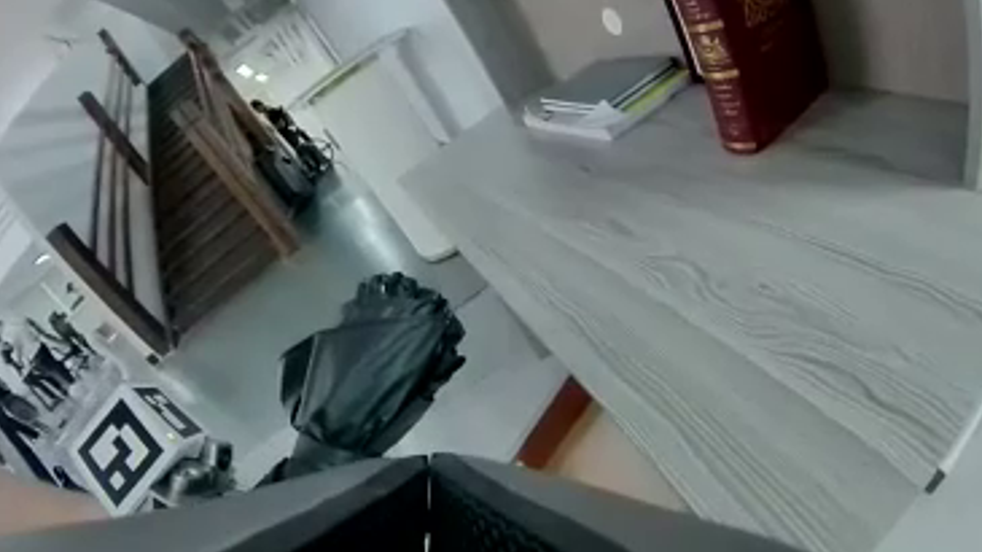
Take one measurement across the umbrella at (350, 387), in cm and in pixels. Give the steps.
Actual size ≈ 13.8 cm
Endpoints: (299, 439), (442, 296)
Size in the image = √((442 − 299)² + (439 − 296)²) = 202 px
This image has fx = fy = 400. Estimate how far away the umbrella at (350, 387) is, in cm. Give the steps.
Depth = focal length × actual size ÷ size in the image = 400 × 13.8 ÷ 202 = 27.3 cm
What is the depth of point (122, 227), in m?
3.02
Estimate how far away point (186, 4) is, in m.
3.20
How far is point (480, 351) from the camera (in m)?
1.26
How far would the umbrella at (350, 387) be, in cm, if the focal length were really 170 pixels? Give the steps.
Depth = focal length × actual size ÷ size in the image = 170 × 13.8 ÷ 202 = 11.6 cm
